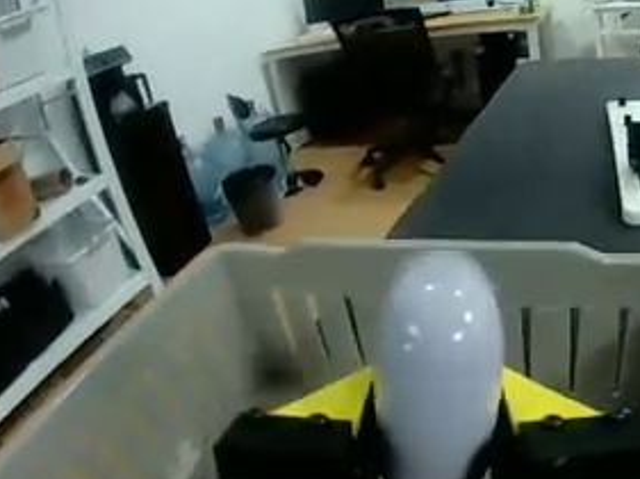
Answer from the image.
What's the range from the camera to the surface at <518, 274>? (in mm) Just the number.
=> 173
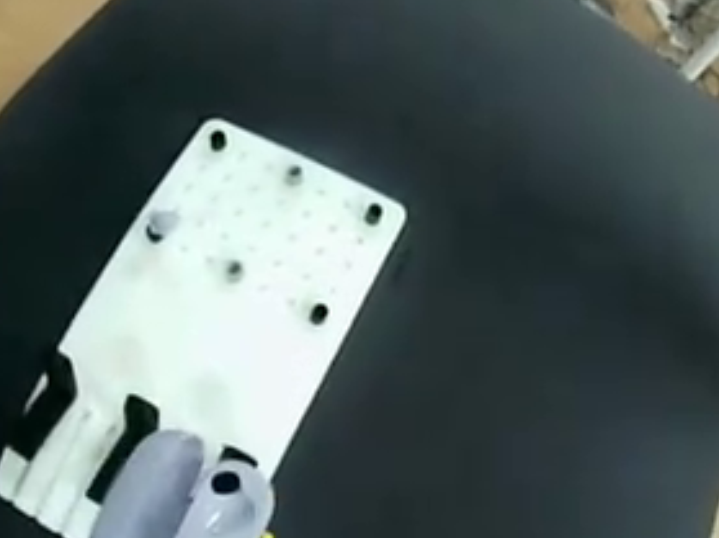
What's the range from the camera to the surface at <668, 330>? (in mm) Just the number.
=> 397
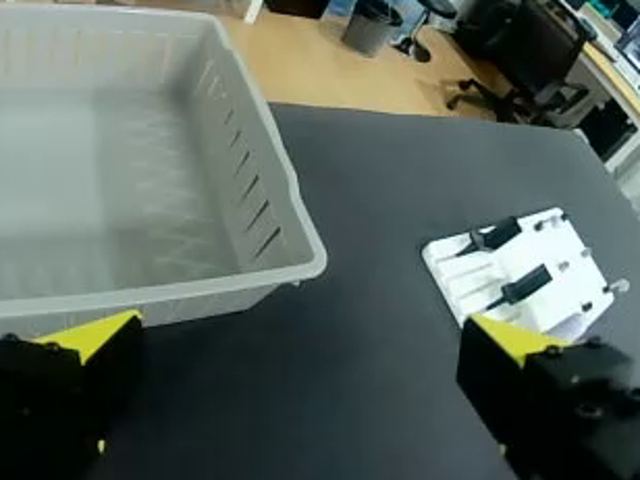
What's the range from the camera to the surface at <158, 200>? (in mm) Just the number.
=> 304
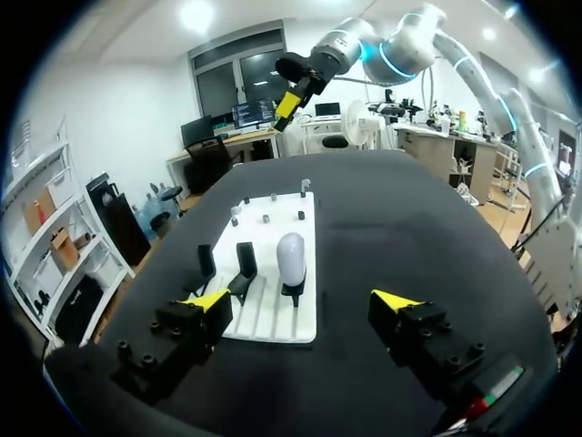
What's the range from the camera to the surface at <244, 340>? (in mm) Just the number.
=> 158
